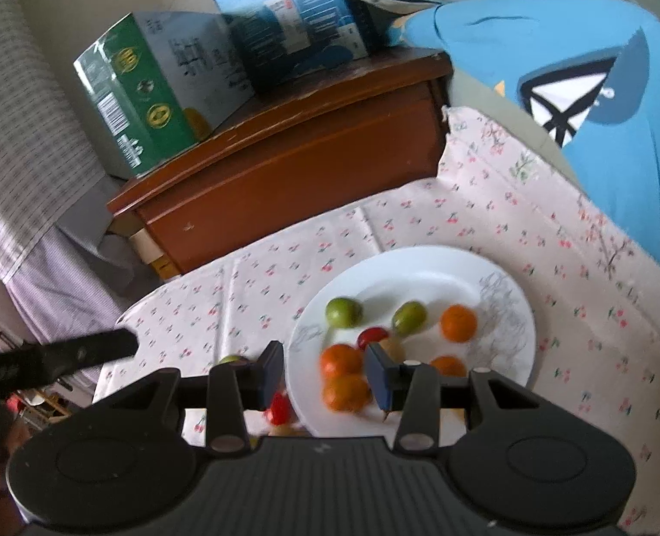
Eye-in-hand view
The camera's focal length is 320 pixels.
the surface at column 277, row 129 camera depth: 34.1 centimetres.
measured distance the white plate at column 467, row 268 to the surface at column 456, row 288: 2.2 centimetres.
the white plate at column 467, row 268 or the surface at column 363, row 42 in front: The white plate at column 467, row 268.
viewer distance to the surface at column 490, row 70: 22.5 centimetres.
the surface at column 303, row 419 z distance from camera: 22.0 centimetres.
